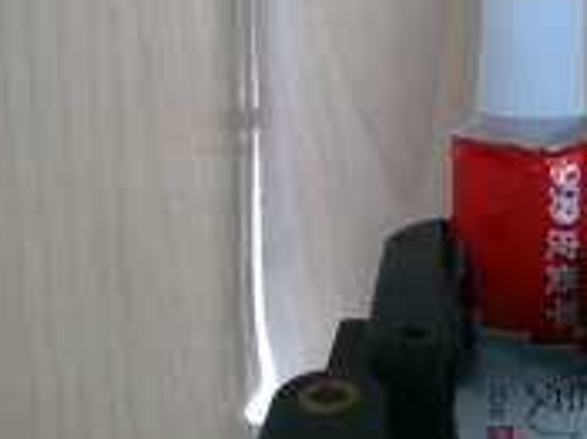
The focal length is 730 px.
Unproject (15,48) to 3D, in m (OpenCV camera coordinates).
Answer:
(-0.051, -0.032, 0.152)

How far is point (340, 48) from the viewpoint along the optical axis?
0.144 meters

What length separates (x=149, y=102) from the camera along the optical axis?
0.150 meters

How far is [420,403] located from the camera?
2.95 inches

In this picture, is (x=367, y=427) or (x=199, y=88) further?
(x=199, y=88)

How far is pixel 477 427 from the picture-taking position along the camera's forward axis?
0.306ft

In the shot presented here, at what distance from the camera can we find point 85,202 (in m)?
0.154

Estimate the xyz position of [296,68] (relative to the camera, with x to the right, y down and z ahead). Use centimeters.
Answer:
(0.1, -2.9, 14.6)

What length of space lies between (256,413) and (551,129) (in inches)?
3.65

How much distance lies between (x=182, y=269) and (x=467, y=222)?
7.4cm

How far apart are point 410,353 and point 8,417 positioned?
114mm

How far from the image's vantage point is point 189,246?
152 mm

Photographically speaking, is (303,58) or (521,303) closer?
(521,303)

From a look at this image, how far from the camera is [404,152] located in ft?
0.474

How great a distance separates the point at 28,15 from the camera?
151 millimetres

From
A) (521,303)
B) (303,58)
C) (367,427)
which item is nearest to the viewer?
(367,427)

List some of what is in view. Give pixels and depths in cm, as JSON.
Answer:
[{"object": "white cap", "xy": [531, 51], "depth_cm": 8.8}]

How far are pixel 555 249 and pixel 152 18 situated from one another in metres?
0.094
